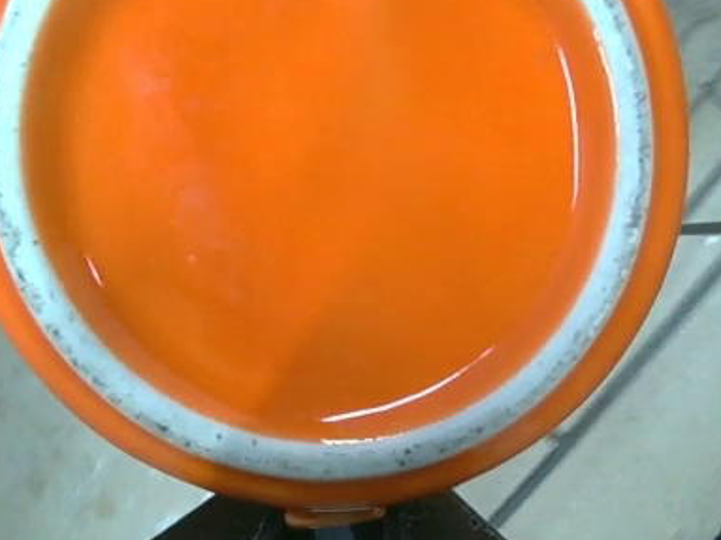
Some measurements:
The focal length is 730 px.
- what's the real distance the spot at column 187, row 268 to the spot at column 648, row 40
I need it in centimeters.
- 5.6 centimetres
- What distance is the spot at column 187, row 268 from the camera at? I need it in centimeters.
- 8.4 centimetres
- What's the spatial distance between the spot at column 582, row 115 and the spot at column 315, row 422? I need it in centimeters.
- 4.6 centimetres
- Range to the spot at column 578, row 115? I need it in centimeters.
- 8.0 centimetres
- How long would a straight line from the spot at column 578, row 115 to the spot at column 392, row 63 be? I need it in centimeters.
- 2.1 centimetres
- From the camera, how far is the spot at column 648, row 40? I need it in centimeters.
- 7.7 centimetres
